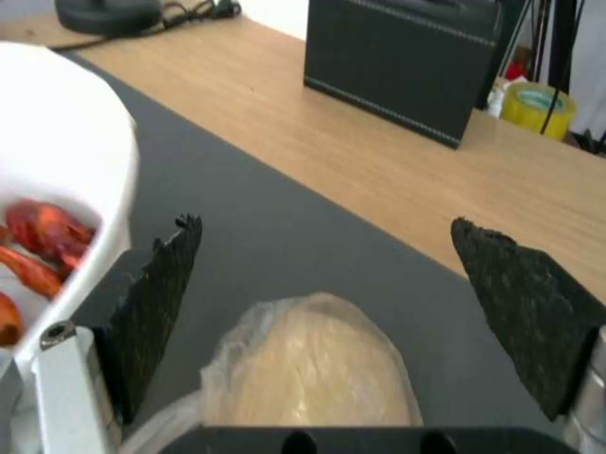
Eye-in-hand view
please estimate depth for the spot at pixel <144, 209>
About 23.8 centimetres.
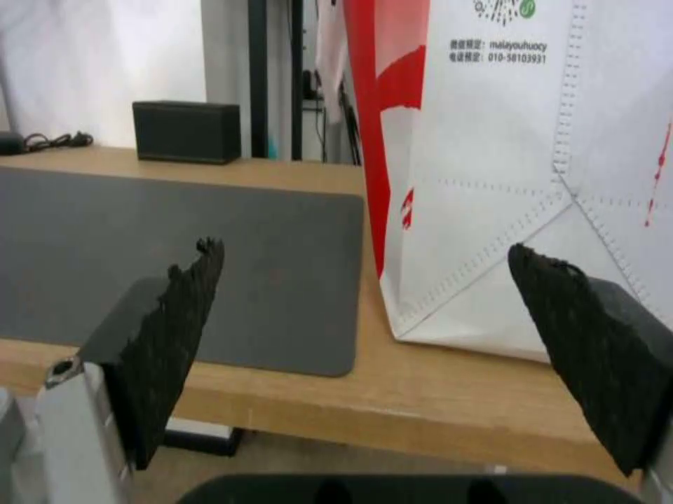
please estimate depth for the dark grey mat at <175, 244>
About 43.2 centimetres.
